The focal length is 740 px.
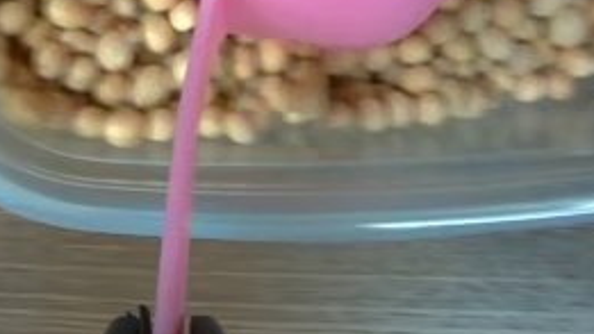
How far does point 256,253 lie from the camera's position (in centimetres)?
20.2

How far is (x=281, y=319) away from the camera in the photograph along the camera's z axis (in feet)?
0.69

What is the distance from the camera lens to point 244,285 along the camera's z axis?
204 millimetres

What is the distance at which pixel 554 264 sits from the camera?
0.22 m

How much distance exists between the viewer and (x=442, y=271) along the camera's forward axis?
214 millimetres

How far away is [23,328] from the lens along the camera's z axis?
0.20m

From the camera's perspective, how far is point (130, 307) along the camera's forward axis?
200 millimetres

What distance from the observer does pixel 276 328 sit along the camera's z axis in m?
0.21

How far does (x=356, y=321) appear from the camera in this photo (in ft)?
0.70
